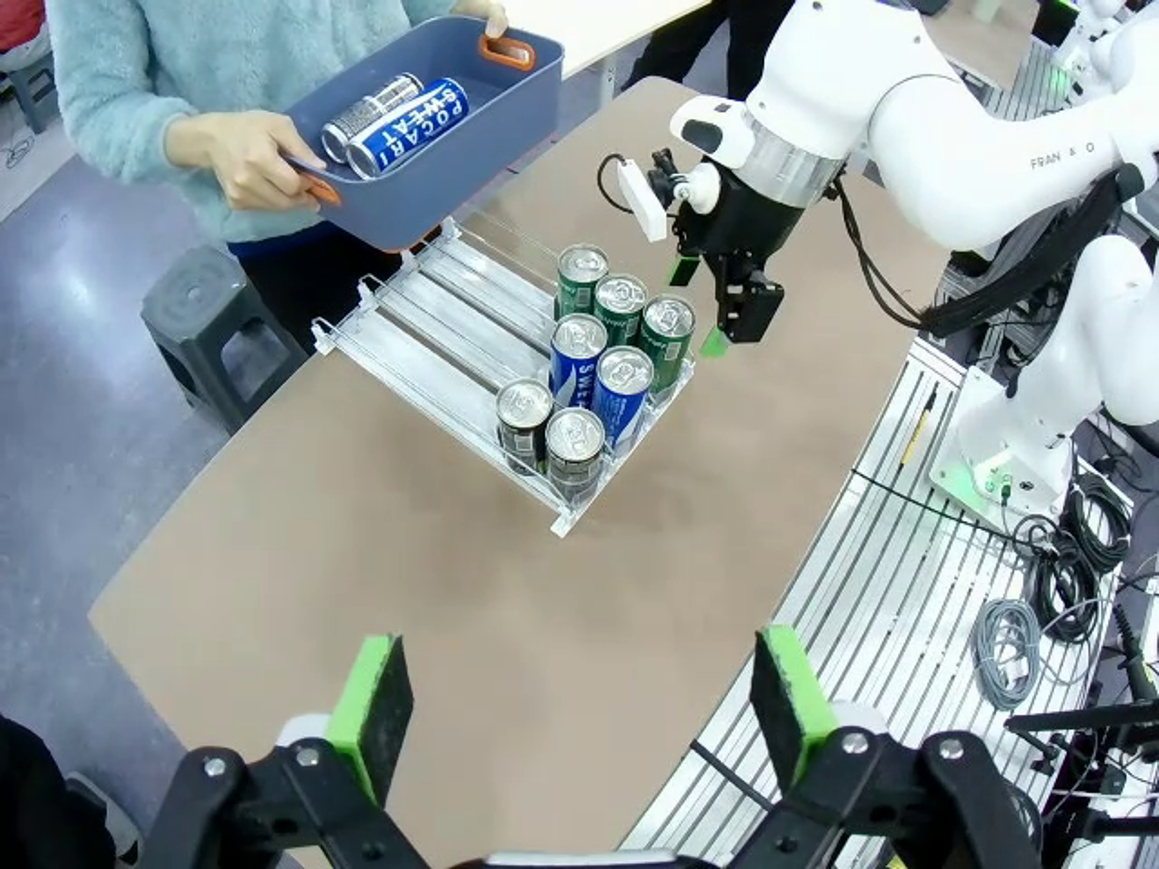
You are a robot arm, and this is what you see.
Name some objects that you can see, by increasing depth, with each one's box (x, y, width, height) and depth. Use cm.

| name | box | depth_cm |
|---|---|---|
| blue soda can | [594, 346, 60, 112] | 58.2 |
| blue soda can | [346, 78, 123, 101] | 58.8 |
| blue soda can | [549, 313, 58, 96] | 59.5 |
| green soda can | [637, 295, 58, 105] | 61.0 |
| green soda can | [594, 275, 53, 73] | 61.9 |
| green soda can | [556, 244, 52, 75] | 63.7 |
| gray plastic stool | [141, 246, 165, 188] | 133.5 |

